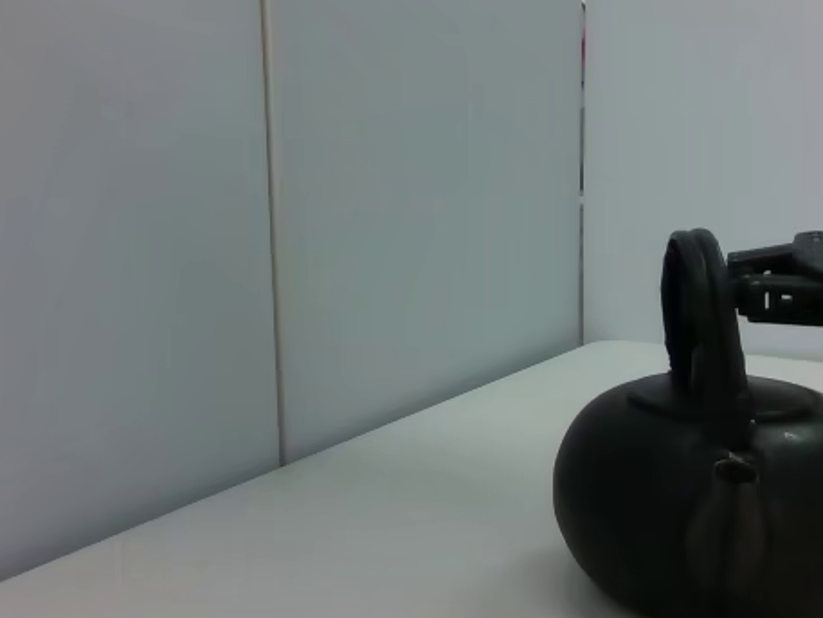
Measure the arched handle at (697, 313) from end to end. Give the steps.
Real size ≈ 8.1 cm
Edges: (682, 231), (721, 442)
Size in the image = √((721 - 682)² + (442 - 231)²) = 215 px
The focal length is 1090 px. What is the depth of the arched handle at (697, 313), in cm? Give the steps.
Distance from the camera = focal length · real size / size in the image = 1090 · 8.1 / 215 = 41.1 cm
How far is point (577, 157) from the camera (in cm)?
89.9
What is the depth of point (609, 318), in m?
0.925
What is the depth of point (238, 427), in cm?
62.7
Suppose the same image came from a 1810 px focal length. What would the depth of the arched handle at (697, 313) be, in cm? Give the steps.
Distance from the camera = focal length · real size / size in the image = 1810 · 8.1 / 215 = 68.2 cm
